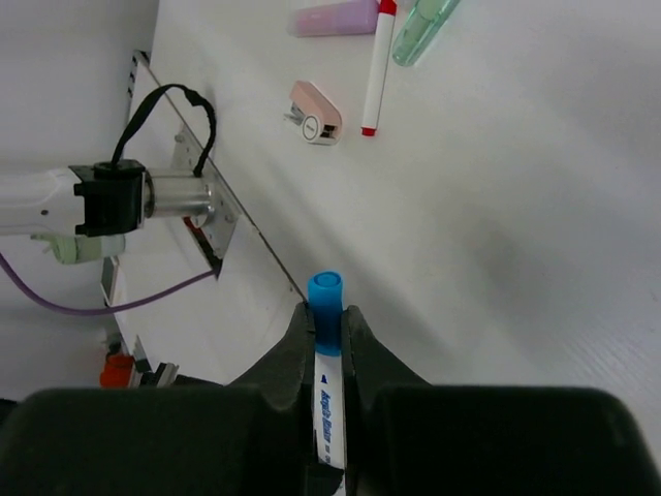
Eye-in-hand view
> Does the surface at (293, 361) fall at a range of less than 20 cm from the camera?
yep
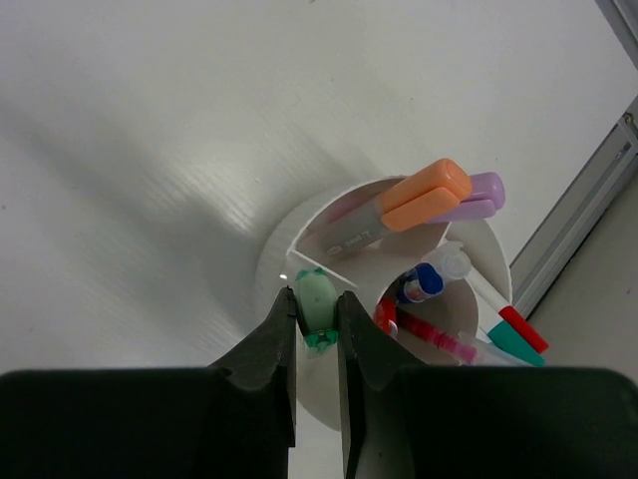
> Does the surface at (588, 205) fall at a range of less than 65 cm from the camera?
yep
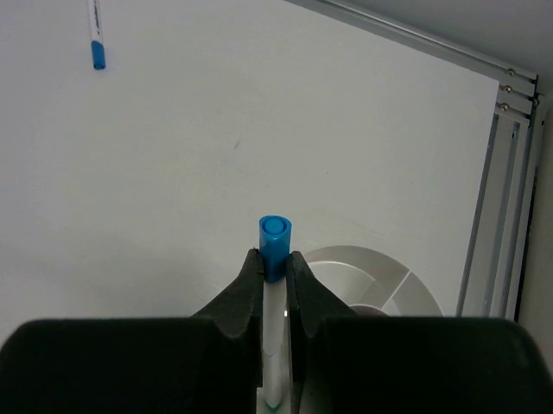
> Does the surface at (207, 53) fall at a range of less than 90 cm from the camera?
yep
